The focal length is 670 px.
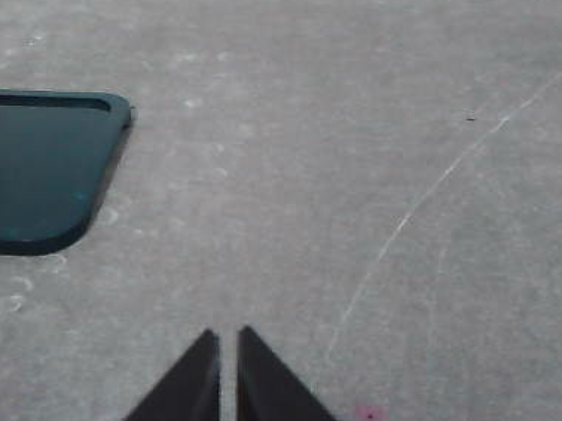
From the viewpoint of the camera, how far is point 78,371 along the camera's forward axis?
261 millimetres

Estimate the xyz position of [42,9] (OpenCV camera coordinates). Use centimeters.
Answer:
(-21.7, -18.3, 59.1)

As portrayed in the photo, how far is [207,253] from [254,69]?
223 millimetres

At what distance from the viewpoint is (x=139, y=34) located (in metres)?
0.553

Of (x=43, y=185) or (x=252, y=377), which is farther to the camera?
(x=43, y=185)

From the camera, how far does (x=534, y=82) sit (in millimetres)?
509

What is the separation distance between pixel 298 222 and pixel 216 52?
23.2 centimetres

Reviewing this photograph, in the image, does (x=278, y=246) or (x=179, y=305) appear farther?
(x=278, y=246)

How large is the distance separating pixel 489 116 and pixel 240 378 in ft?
1.299

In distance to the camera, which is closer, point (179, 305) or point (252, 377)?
point (252, 377)

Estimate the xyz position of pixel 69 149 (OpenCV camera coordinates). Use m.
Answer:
(-0.126, -0.036, 0.389)

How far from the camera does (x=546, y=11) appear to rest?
0.645 metres

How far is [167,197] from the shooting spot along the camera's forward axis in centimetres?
36.2

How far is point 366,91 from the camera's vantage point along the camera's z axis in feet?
1.585

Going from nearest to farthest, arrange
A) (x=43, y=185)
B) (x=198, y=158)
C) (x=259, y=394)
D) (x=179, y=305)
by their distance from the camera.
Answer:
(x=259, y=394)
(x=179, y=305)
(x=43, y=185)
(x=198, y=158)

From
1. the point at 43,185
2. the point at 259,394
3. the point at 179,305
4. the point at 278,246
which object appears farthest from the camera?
the point at 43,185

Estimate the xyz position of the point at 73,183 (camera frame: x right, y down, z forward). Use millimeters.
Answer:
(-113, -15, 359)

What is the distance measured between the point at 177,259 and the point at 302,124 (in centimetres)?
15.8

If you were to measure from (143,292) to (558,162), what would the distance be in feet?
0.859

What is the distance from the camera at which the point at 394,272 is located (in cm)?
32.2

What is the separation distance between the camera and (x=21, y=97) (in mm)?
436

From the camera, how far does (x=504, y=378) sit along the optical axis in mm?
274

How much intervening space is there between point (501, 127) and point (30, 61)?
34.3cm
